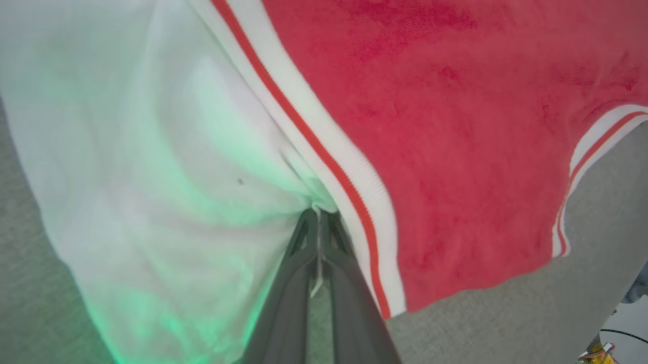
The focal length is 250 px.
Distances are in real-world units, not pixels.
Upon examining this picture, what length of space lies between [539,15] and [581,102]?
5.1 cm

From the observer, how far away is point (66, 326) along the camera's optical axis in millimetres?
77

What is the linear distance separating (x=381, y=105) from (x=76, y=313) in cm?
13.1

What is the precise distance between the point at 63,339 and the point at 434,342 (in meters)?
0.144

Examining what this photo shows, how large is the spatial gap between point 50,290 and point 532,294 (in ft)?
0.695

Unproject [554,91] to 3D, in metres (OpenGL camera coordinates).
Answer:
(0.118, 0.043, -0.122)

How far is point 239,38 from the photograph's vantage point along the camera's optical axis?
3.34 inches

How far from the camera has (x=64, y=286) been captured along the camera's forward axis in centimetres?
7.8

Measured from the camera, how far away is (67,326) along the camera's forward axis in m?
0.078

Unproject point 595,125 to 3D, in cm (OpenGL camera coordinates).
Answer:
(15.0, 2.8, -12.9)

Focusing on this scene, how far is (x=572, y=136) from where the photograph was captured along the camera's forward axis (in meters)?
0.123

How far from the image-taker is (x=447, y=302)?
4.43 inches

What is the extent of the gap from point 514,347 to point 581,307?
0.062 m

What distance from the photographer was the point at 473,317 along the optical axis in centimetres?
11.8

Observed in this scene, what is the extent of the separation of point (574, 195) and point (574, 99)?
54 mm

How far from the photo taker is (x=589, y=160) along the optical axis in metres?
0.131

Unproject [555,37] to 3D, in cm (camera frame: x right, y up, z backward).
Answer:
(12.1, 7.2, -12.2)

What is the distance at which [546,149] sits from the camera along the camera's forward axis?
4.68 inches
